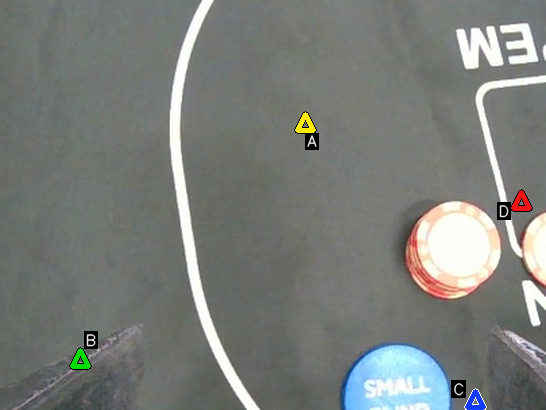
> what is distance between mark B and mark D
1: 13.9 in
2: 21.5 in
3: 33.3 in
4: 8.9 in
4
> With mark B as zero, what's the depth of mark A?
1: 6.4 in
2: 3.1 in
1
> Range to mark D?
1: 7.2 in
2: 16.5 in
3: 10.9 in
3
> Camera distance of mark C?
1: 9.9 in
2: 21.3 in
1
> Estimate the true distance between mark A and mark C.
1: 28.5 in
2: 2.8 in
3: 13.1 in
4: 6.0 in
4
